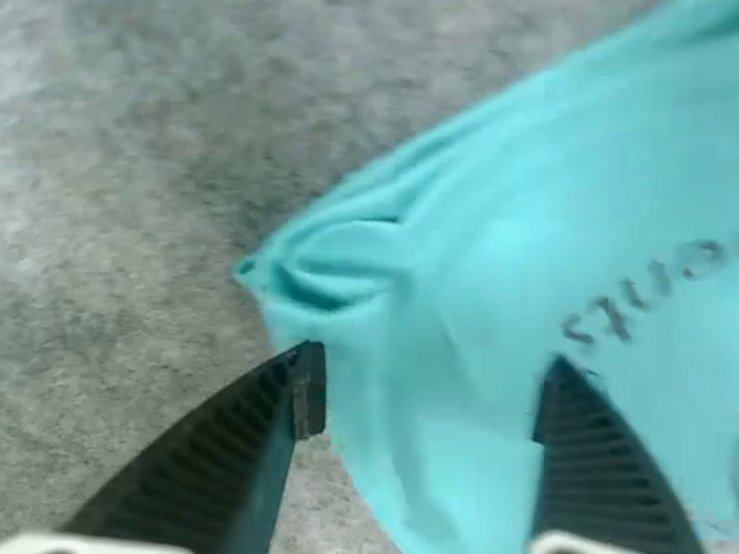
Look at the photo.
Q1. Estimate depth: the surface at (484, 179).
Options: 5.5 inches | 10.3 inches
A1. 5.5 inches

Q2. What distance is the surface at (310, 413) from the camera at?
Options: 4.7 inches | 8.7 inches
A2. 4.7 inches

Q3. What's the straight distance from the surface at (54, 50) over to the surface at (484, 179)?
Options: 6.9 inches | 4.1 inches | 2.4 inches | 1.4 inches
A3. 4.1 inches

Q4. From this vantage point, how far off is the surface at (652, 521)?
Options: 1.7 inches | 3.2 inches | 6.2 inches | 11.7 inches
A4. 3.2 inches

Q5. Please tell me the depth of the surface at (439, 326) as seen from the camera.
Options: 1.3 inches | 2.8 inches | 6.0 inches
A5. 6.0 inches

